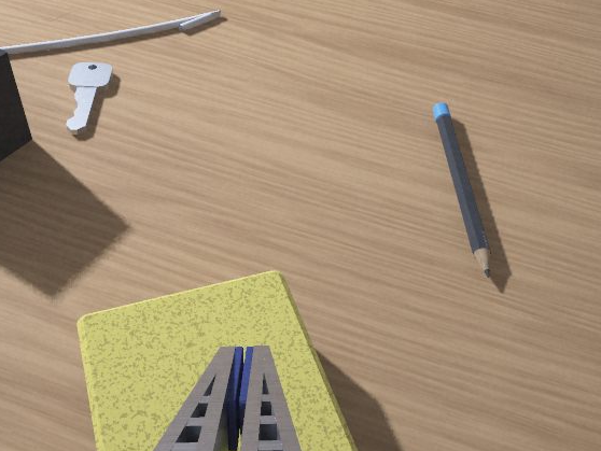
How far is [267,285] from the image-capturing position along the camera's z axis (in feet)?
0.661

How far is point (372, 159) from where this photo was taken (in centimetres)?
28.5

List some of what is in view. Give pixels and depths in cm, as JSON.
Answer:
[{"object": "key", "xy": [86, 92], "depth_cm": 29.5}, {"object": "sponge", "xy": [175, 352], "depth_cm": 18.3}, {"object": "pencil", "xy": [463, 187], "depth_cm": 26.8}]

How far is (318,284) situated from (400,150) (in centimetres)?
8.6

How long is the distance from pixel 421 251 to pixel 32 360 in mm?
144

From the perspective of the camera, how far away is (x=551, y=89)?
1.088 feet

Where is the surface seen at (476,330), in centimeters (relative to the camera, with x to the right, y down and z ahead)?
(6.2, 3.7, 22.9)

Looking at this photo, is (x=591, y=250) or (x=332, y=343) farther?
(x=591, y=250)

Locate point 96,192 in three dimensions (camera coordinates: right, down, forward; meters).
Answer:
(-0.081, -0.013, 0.259)

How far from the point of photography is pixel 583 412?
0.212m

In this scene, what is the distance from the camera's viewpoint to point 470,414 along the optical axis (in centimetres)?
20.8

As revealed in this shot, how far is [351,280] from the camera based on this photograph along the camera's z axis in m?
0.240

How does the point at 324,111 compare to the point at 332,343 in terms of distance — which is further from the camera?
the point at 324,111

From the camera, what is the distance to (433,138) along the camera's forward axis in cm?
29.8

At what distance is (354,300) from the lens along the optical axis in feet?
0.767

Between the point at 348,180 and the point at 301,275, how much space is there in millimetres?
55

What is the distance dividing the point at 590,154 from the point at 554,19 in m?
0.119
